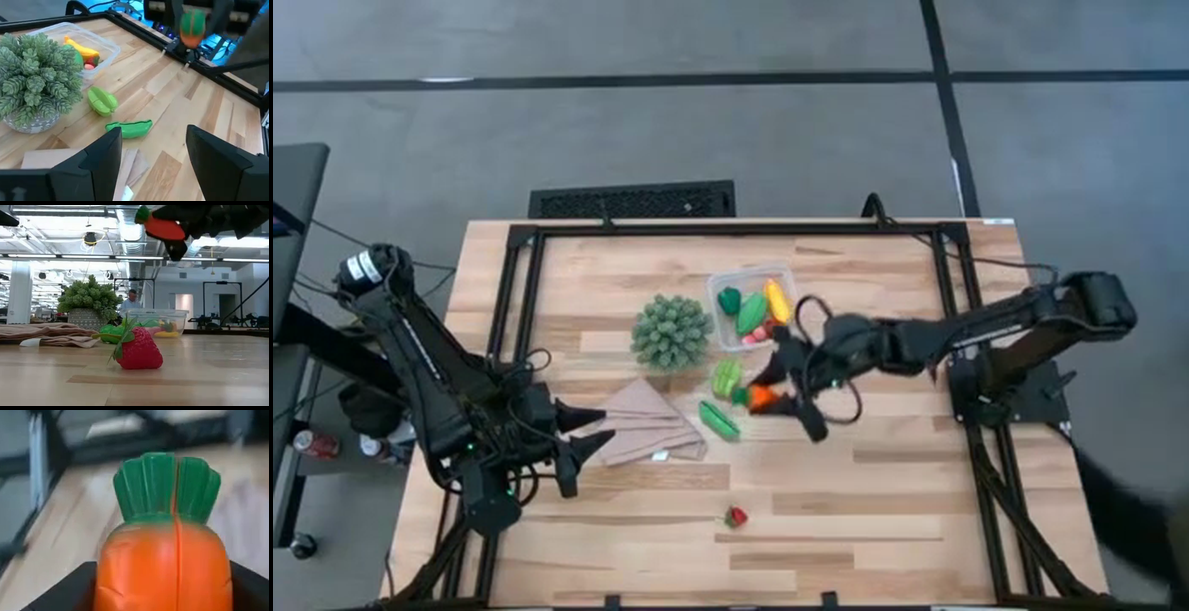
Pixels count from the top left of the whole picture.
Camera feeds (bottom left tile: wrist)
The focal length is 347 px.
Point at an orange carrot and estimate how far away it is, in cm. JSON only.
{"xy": [162, 607], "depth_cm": 7.9}
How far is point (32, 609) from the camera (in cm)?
7.2
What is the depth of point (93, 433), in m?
0.699
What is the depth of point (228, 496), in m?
0.420
